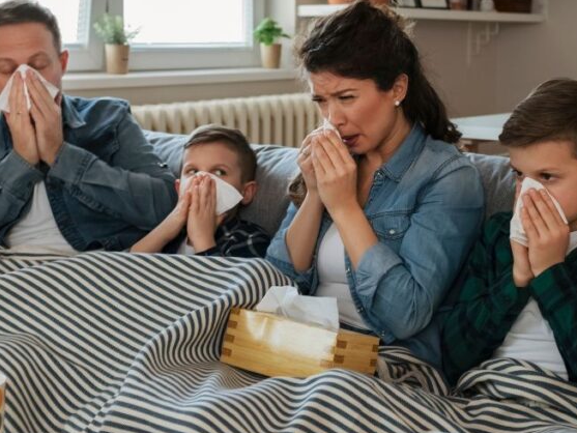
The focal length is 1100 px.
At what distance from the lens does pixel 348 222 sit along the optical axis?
184 cm

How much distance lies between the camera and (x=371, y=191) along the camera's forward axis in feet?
6.35

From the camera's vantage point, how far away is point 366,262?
1.79 m

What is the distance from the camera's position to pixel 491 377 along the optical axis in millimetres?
1612

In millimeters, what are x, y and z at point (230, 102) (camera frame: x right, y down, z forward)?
(-207, -409, 3941)

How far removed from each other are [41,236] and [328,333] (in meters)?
0.87

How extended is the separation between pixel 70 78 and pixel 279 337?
7.07ft

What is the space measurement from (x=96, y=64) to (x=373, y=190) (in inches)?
86.7

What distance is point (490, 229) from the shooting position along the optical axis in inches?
71.1

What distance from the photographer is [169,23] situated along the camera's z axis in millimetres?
4190

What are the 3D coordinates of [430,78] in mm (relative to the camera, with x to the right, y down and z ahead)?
(279, -272, 2146)

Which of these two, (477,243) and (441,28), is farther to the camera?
(441,28)

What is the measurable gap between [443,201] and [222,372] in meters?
0.46

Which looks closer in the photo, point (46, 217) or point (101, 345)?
point (101, 345)

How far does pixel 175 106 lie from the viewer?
3745 millimetres

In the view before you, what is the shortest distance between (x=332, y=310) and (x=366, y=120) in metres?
0.34

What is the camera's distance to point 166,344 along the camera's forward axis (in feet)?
5.67

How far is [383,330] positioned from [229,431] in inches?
18.6

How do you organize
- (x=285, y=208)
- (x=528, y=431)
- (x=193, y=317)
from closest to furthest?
1. (x=528, y=431)
2. (x=193, y=317)
3. (x=285, y=208)

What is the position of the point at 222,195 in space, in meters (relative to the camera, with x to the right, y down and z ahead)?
(-0.13, -0.04, 2.21)

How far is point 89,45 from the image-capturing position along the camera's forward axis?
389cm

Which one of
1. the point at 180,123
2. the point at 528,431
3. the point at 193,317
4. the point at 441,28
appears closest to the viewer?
the point at 528,431

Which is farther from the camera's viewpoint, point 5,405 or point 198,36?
point 198,36
